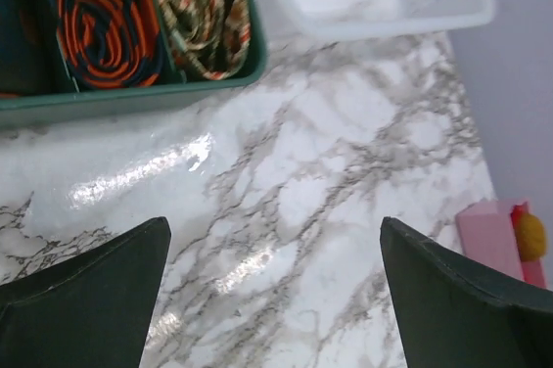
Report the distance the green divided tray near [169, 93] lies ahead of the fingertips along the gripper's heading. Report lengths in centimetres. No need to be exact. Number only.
10
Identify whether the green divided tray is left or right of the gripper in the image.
left
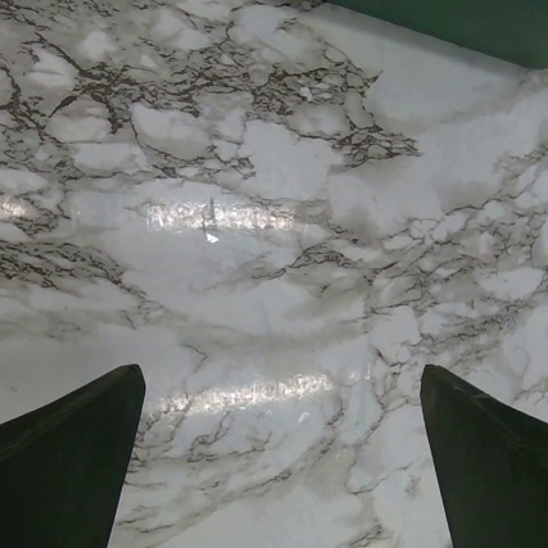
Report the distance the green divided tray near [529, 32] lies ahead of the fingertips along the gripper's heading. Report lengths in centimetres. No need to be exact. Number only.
24
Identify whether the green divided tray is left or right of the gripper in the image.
right
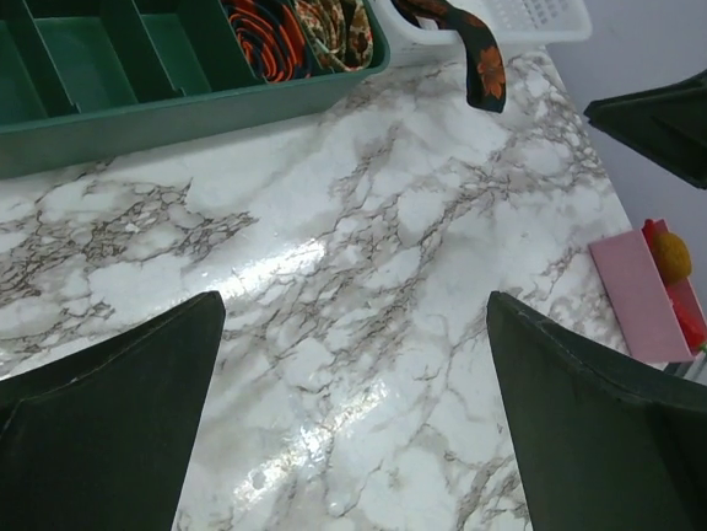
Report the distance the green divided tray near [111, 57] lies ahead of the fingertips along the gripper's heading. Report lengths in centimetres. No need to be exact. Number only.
24
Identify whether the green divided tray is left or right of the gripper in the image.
left
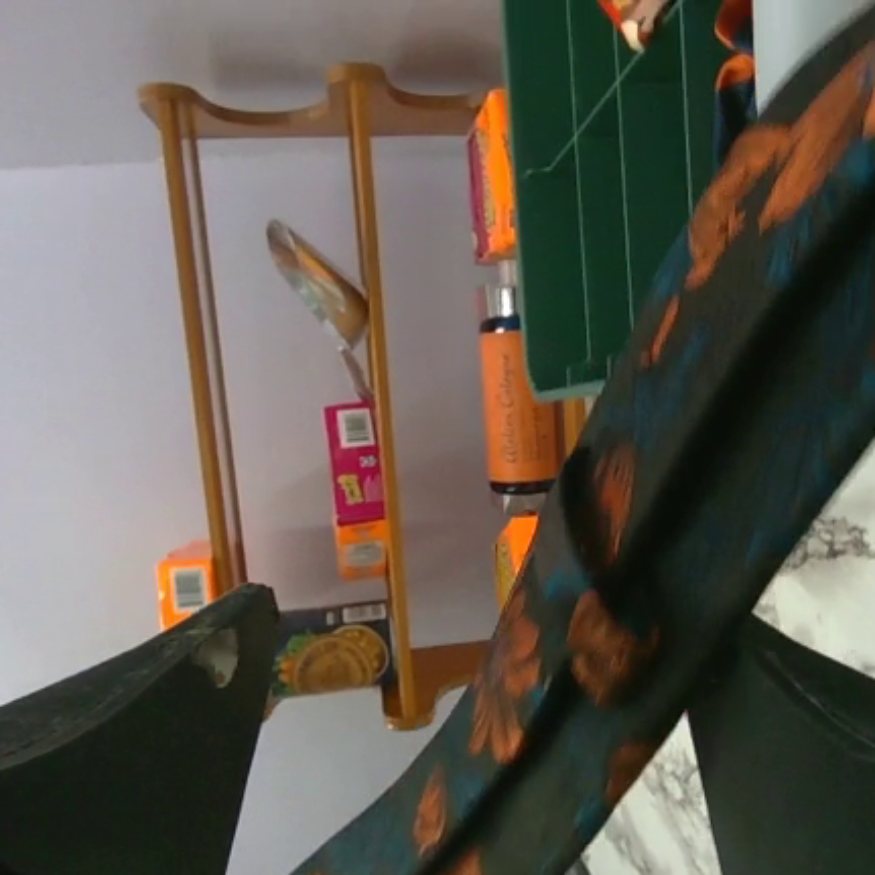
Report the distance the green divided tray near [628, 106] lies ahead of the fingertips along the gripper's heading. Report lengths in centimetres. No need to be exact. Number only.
22
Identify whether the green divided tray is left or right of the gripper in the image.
right
